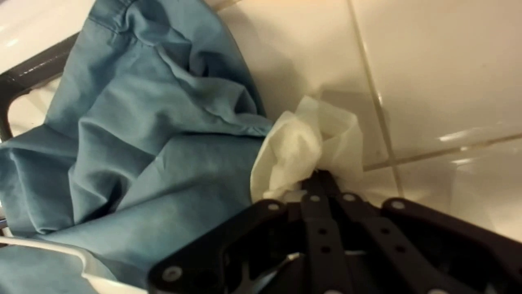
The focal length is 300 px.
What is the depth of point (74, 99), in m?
0.19
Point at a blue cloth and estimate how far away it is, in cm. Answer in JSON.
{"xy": [158, 135], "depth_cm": 14.7}
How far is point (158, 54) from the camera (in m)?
0.14
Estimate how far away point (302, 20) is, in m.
0.16
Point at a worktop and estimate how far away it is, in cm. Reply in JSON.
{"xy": [432, 69], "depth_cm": 14.5}
